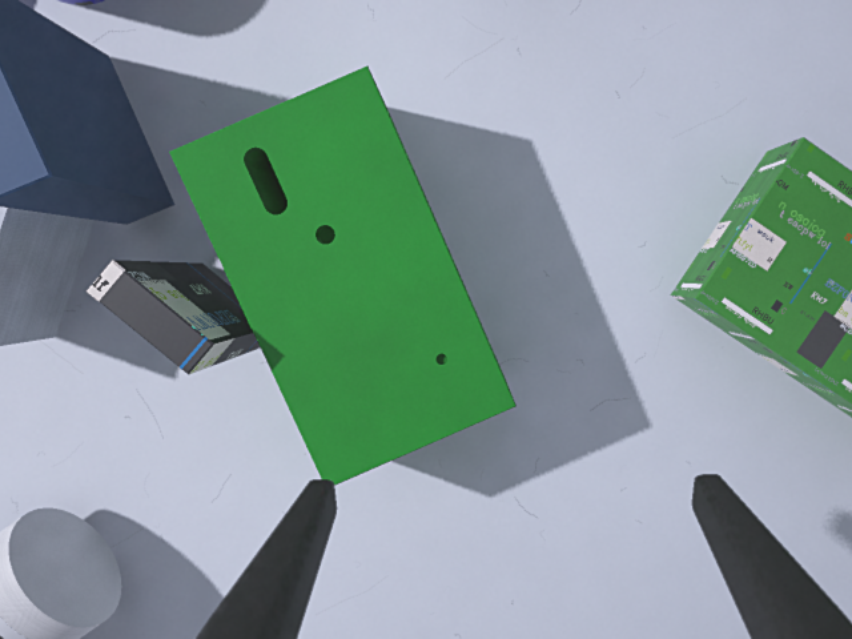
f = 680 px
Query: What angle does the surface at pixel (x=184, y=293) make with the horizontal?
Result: 90°
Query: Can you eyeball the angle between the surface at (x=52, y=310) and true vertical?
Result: 0°
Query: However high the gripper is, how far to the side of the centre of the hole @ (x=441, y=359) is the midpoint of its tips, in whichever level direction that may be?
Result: 3 cm
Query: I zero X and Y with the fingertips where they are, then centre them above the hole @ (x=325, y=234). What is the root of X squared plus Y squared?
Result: 10 cm
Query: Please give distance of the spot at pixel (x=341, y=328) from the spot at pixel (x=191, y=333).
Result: 6 cm
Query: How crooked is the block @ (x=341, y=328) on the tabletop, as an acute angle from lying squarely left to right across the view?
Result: 66°
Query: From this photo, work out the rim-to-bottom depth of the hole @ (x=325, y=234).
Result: 1 cm
